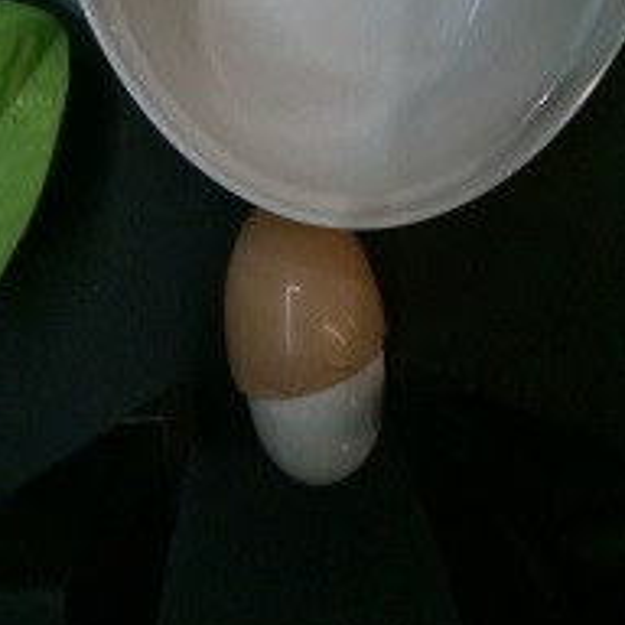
### Estimate how far from the lens the point at 304,603 is. Roughly is fine. Say it as you would aloud.
seven inches

### For the point at 288,21 and the point at 37,613, which is farther from the camera?
the point at 288,21

### How far into the scene is the point at 200,366, counting from the camera? Roughly is fine. Say it as you would aloud.
six inches

